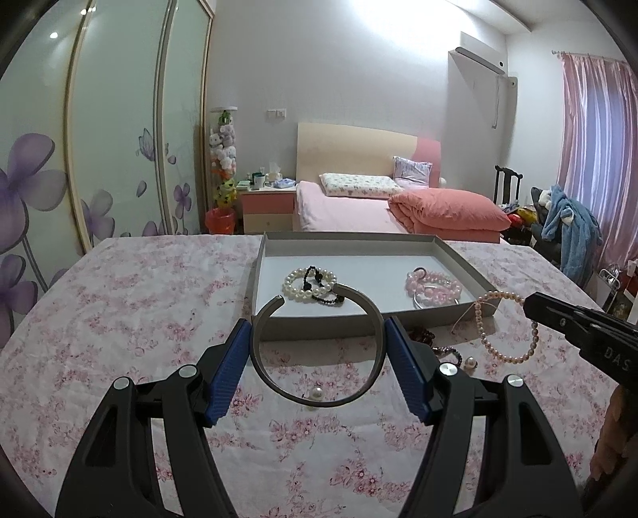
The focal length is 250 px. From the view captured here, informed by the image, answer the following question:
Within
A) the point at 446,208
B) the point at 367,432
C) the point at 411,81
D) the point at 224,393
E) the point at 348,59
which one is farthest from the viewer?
the point at 411,81

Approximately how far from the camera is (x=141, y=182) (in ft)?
3.489

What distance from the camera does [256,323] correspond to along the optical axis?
118 mm

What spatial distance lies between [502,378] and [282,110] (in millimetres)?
2349

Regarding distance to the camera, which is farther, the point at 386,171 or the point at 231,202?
the point at 386,171

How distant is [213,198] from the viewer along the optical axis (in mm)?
2136

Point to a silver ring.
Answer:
(419, 305)

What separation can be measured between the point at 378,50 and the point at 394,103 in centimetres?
59.6

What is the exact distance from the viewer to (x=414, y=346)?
8.8 cm

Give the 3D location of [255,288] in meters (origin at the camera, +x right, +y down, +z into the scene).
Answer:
(-0.071, 0.033, 0.269)

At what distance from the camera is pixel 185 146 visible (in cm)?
156.8

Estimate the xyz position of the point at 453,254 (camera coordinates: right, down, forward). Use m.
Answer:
(0.241, -0.009, 0.393)

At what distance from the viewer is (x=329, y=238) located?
0.422 meters

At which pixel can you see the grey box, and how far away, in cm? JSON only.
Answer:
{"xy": [319, 331], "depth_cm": 24.3}

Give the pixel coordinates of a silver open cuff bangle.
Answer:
(361, 297)

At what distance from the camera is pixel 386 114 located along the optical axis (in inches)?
80.57

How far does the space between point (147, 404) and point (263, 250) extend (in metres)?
0.330

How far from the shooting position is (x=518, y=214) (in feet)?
5.890

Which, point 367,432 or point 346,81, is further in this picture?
point 346,81

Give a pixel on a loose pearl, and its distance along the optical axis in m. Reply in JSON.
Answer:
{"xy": [317, 393], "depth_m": 0.185}

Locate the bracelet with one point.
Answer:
(499,295)

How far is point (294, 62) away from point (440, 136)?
1673mm
